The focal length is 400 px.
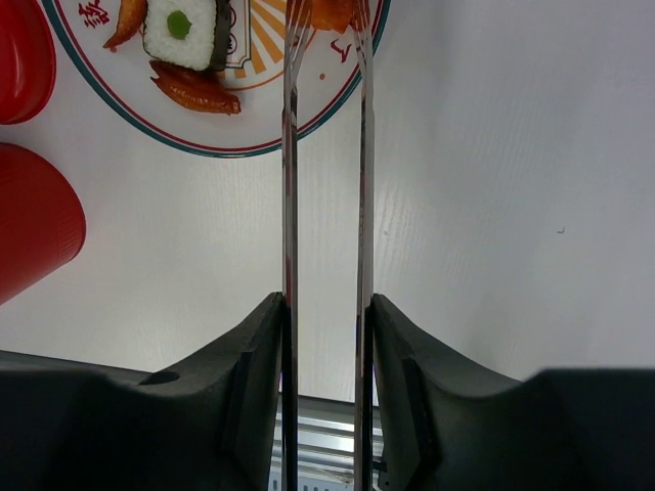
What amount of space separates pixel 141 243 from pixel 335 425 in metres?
0.239

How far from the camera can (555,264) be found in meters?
0.282

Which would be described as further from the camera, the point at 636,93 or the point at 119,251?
the point at 119,251

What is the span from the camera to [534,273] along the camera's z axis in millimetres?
287

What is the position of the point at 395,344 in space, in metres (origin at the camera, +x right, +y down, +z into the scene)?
(0.015, 0.023, 0.096)

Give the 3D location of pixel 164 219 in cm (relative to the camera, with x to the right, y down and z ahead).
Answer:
(-12.8, -2.3, 30.6)

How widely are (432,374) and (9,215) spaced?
0.289 m

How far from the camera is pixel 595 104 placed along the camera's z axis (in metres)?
0.234

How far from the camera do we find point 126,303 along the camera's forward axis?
348 millimetres

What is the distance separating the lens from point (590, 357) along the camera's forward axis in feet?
1.023

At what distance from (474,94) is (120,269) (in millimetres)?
300

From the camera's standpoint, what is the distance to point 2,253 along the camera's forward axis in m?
0.247

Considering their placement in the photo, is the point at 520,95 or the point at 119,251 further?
the point at 119,251

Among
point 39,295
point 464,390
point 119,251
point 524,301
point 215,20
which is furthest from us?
point 39,295

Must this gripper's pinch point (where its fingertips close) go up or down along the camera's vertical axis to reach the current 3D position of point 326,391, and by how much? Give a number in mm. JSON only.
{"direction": "down", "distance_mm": 109}

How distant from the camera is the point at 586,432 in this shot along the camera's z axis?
31mm

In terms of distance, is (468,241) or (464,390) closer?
(464,390)

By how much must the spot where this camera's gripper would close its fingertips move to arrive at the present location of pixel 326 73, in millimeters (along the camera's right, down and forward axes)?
(-1, -123, 85)

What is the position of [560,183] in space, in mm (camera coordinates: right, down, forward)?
(148, -43, 257)

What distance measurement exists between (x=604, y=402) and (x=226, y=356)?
72 millimetres

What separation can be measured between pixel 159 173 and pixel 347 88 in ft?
0.499

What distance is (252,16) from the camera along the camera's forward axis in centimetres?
23.2

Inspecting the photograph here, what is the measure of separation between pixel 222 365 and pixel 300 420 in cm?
33.5

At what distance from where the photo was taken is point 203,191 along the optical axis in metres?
0.292

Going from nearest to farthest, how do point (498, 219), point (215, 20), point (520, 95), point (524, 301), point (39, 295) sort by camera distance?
point (215, 20) → point (520, 95) → point (498, 219) → point (524, 301) → point (39, 295)

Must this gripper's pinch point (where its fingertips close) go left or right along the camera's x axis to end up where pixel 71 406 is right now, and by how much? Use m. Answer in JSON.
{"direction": "left", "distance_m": 0.020}

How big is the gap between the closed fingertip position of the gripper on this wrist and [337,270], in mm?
158
